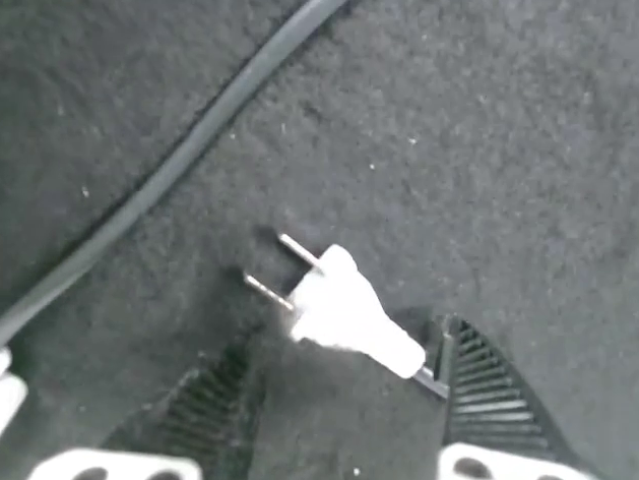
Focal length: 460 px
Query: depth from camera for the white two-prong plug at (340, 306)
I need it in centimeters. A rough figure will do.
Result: 12 centimeters from the camera.
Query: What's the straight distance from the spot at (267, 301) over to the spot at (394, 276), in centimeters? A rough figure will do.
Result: Around 3 centimeters, point to point.
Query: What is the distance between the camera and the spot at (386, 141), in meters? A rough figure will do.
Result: It's roughly 0.10 meters from the lens.
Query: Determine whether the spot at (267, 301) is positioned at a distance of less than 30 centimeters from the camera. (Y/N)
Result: Y.
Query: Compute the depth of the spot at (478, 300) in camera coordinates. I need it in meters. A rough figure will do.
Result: Its depth is about 0.13 meters.
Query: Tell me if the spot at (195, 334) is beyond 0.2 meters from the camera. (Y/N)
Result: N.
